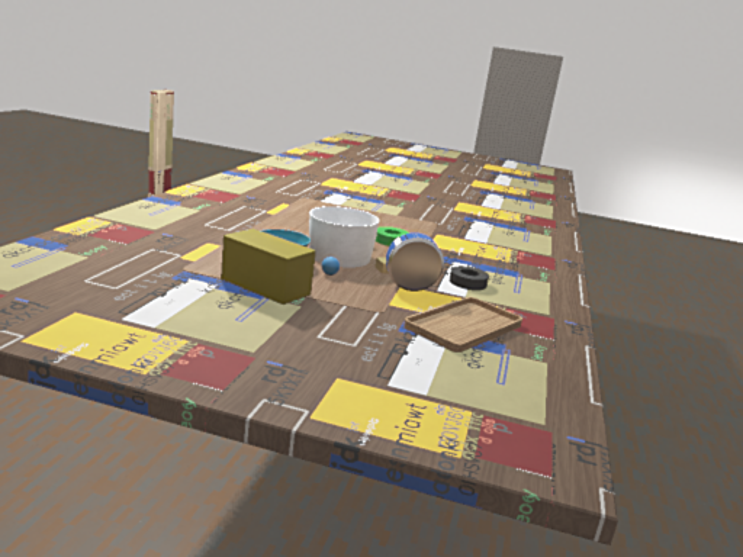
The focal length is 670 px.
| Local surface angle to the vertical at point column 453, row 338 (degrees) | 84 |
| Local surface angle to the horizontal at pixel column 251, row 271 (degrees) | 90 |
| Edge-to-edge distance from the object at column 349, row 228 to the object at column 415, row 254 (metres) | 0.064 |
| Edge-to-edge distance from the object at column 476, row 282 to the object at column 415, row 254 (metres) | 0.042 |
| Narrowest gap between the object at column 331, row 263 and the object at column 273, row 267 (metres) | 0.074 |
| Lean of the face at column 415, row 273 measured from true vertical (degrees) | 0 |
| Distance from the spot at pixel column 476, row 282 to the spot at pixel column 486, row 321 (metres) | 0.128 |
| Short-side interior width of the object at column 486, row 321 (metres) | 0.087 |
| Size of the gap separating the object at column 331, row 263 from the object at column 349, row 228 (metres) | 0.027 |
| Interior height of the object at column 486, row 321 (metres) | 0.009 |
